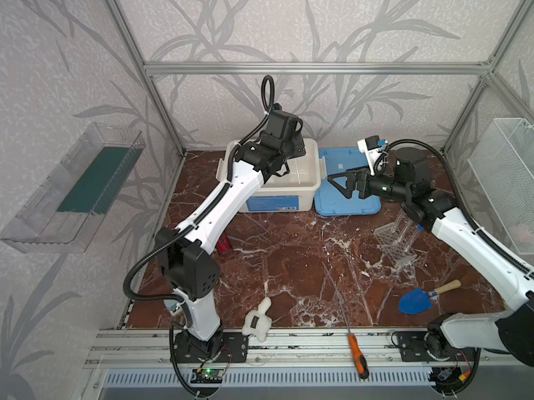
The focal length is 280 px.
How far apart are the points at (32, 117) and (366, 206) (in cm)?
96.3
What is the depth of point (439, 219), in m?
0.531
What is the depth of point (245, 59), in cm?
96.5
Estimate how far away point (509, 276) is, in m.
0.437
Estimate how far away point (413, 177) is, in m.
0.574
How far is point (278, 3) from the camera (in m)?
0.832
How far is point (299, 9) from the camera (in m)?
0.845
